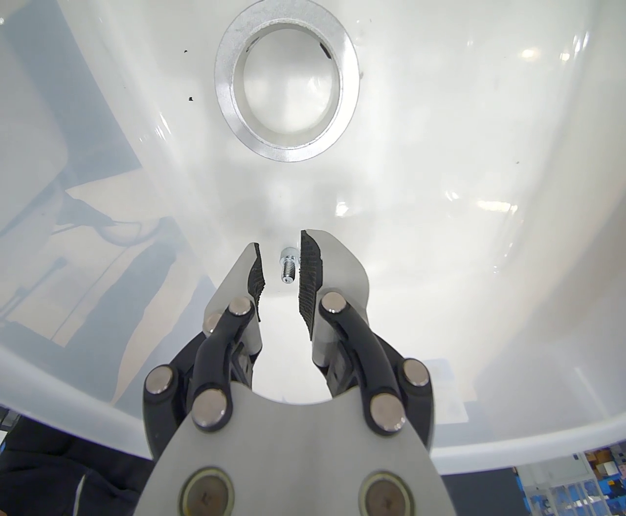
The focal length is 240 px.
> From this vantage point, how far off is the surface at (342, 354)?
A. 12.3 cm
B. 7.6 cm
B
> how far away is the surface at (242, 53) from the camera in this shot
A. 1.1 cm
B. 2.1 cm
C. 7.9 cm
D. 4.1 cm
C
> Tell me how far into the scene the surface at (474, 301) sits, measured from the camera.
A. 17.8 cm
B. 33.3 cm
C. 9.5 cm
A
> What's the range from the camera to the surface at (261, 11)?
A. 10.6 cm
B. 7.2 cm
B
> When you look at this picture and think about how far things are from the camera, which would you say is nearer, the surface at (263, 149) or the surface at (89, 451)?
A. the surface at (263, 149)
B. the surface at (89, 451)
A
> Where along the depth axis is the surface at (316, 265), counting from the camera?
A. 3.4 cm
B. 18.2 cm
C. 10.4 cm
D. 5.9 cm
C
